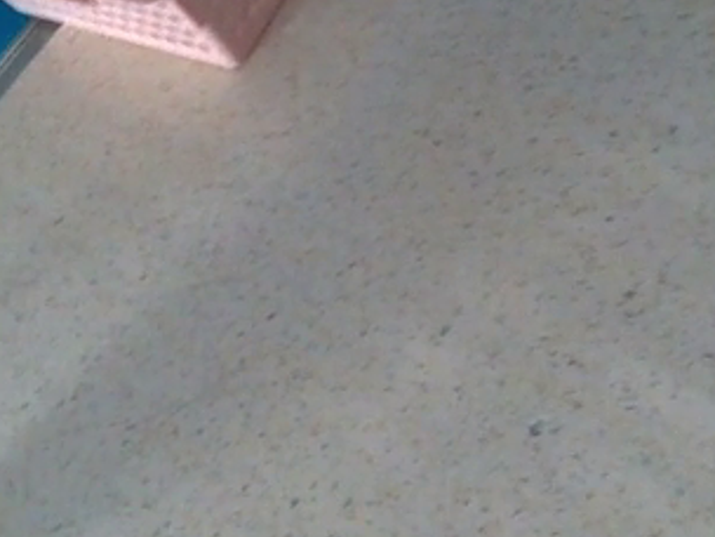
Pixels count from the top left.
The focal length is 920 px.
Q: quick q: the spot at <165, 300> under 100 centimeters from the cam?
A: Yes
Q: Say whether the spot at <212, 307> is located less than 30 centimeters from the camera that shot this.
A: No
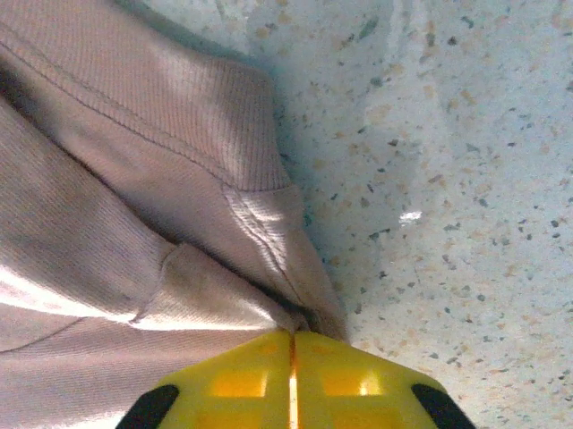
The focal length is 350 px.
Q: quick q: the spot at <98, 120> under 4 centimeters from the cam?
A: No
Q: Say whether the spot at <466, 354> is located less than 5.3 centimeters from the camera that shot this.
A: No
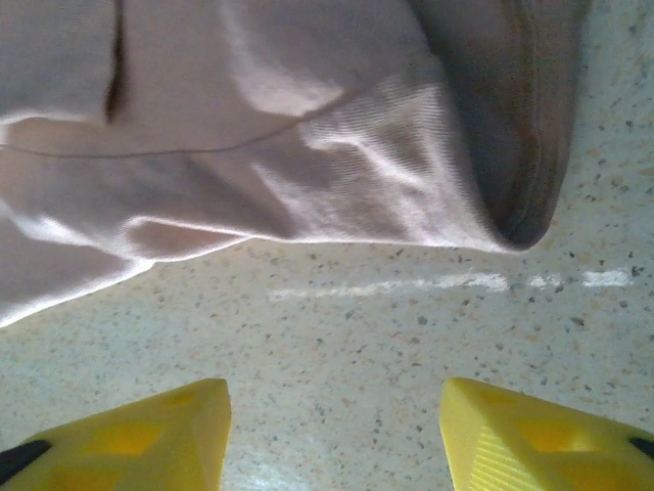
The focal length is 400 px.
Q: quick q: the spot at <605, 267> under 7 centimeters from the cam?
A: No
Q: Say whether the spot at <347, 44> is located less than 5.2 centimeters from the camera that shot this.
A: No
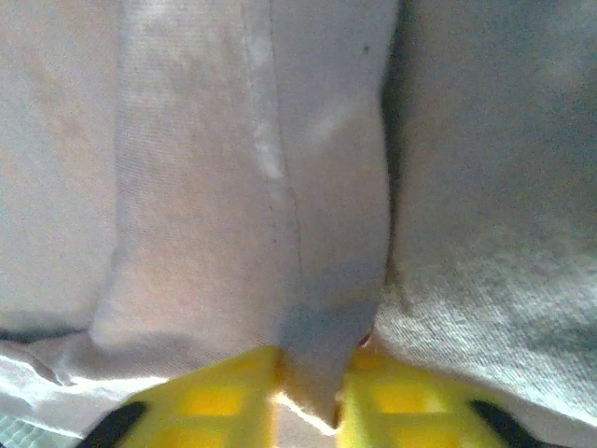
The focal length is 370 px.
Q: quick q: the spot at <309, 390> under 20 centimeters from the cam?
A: Yes
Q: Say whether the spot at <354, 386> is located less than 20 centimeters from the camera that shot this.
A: Yes
